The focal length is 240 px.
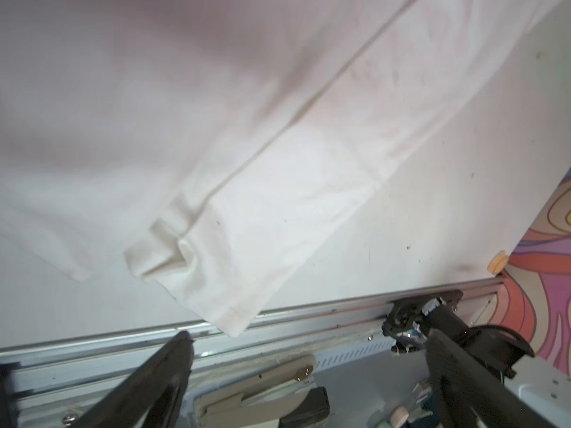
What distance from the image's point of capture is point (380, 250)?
0.945ft

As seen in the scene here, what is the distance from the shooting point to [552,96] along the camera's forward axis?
0.281 m

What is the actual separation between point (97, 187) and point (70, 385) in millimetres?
165

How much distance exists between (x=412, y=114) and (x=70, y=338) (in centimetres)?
32.3

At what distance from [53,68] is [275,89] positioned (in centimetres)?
11.0

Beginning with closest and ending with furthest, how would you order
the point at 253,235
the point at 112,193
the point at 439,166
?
the point at 112,193
the point at 253,235
the point at 439,166

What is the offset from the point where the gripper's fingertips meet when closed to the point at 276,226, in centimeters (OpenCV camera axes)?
(-1.6, -3.9, 11.7)

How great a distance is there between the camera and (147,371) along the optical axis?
0.251 feet

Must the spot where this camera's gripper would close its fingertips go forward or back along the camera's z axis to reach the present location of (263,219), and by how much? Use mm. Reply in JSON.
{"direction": "forward", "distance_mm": 109}

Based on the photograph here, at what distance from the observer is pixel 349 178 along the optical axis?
0.216 meters

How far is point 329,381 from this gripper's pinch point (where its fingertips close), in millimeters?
368

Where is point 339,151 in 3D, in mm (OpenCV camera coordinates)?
(47, -50, 200)

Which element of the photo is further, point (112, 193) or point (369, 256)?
point (369, 256)

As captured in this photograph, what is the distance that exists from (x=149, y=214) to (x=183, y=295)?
76 millimetres

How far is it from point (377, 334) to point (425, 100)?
331 millimetres

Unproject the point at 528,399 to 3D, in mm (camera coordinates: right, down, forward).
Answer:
(285, 203, 256)

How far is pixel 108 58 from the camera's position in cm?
12.8

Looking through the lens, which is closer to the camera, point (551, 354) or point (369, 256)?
point (369, 256)

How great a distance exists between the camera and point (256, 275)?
0.229m

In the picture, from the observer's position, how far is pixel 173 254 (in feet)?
0.626

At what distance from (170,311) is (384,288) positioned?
10.56 inches

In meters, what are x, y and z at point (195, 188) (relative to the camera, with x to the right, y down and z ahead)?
(-0.061, -0.017, 0.172)

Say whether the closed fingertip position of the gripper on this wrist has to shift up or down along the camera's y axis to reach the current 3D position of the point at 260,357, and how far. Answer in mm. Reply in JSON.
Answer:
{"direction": "down", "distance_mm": 108}

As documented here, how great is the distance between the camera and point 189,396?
0.882 ft

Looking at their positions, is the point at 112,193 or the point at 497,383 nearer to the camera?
the point at 497,383

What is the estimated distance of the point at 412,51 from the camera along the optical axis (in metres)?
0.181

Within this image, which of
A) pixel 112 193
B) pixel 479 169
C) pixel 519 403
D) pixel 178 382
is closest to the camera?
pixel 519 403
